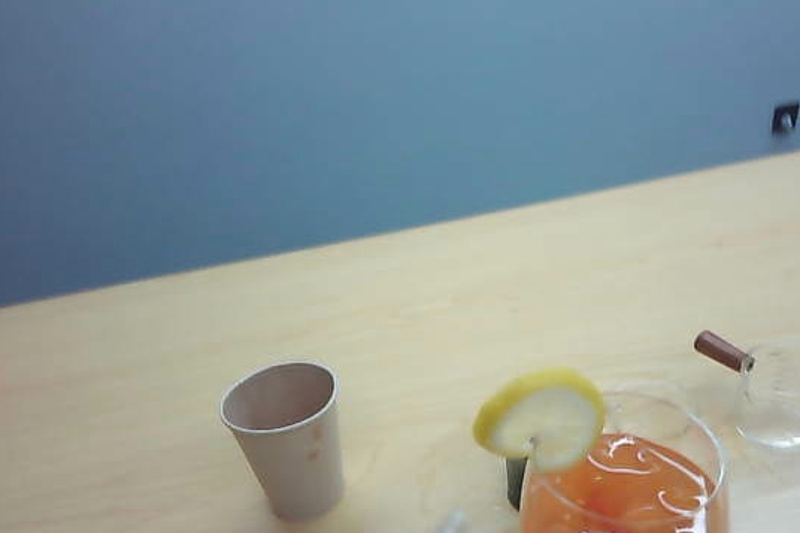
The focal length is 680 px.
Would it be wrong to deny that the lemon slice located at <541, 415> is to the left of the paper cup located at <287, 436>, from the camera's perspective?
no
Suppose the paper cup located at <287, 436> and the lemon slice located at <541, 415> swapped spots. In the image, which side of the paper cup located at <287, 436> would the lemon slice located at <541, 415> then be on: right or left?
left
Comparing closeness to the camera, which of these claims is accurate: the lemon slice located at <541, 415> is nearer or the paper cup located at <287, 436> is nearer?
the lemon slice is nearer
